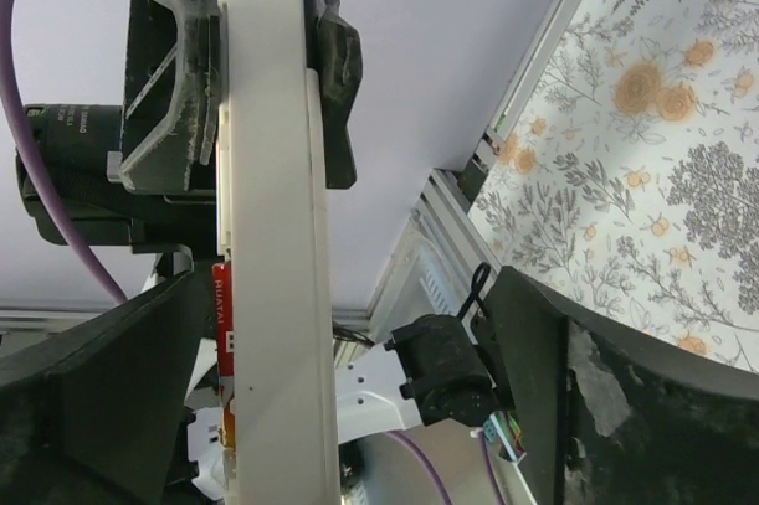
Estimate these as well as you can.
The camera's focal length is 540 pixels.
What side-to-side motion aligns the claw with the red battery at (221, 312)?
left 2.8 centimeters

